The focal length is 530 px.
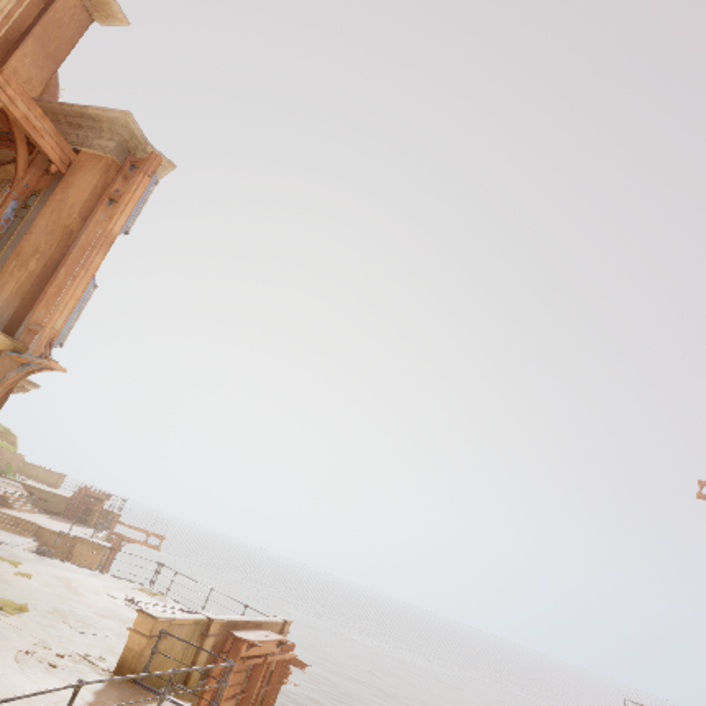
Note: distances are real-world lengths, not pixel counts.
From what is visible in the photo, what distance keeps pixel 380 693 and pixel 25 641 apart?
59.9 m

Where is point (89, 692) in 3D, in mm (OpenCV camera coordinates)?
(-4373, 5646, 8324)

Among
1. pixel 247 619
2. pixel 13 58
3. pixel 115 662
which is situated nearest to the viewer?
pixel 115 662

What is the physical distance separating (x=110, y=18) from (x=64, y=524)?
24.9 meters

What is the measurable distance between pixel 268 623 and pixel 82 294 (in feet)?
36.9

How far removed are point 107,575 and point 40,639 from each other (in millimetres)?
11427

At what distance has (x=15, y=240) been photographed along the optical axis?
9599mm

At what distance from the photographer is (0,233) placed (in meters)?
9.32

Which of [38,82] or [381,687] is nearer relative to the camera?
[38,82]

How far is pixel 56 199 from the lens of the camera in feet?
31.6

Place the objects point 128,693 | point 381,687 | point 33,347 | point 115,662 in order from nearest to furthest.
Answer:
point 33,347, point 128,693, point 115,662, point 381,687

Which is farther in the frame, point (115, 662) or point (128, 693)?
point (115, 662)

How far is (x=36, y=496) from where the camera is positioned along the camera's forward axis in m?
30.0

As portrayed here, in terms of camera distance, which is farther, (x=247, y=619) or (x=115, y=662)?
(x=247, y=619)

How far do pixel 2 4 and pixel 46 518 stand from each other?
82.5ft

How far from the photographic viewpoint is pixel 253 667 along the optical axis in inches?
558

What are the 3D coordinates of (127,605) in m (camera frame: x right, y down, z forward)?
(-7.08, 7.95, 15.93)

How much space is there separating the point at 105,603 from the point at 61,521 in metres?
16.6

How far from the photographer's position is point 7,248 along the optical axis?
9541 millimetres

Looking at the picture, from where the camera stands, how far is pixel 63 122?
1027 cm

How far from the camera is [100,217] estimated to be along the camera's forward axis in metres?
9.66

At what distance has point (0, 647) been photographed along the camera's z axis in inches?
348

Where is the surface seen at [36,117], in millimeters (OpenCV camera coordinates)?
(-5400, -3966, 9227)
